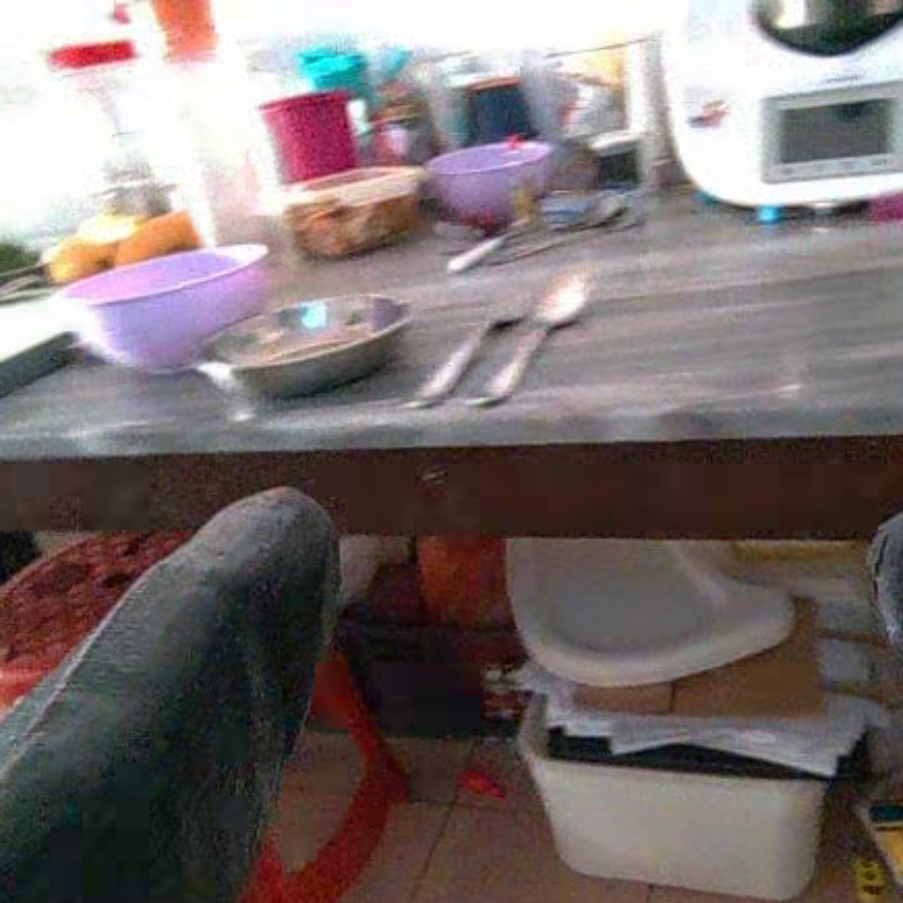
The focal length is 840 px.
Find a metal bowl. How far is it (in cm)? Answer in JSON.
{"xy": [332, 353], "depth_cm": 49.5}
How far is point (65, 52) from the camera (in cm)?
93.6
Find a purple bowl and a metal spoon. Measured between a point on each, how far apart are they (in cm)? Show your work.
Purple bowl: at (148, 315), depth ~ 55.9 cm
Metal spoon: at (558, 309), depth ~ 58.2 cm
Difference in the image plane ~ 27.5 cm
Depth difference = 58.2 - 55.9 = 2.3 cm
Straight-line distance = sqrt(difference in the image plane**2 + depth difference**2) = sqrt(27.5**2 + 2.3**2) = 27.6 cm
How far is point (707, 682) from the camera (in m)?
0.878
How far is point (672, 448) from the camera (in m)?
0.430
